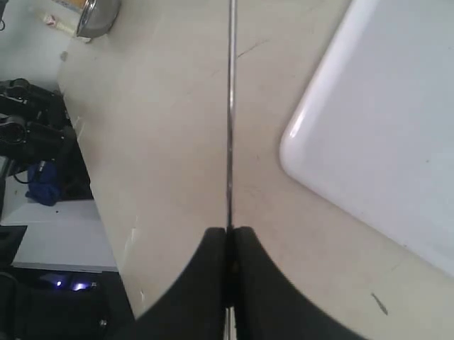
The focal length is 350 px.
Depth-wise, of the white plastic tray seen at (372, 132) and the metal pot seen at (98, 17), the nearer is the white plastic tray.
